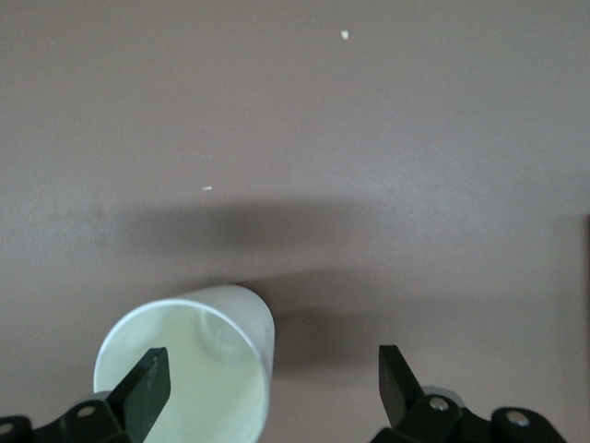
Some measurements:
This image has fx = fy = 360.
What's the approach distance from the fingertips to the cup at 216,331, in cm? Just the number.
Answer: 6.5
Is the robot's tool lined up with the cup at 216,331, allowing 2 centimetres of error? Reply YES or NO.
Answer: NO.
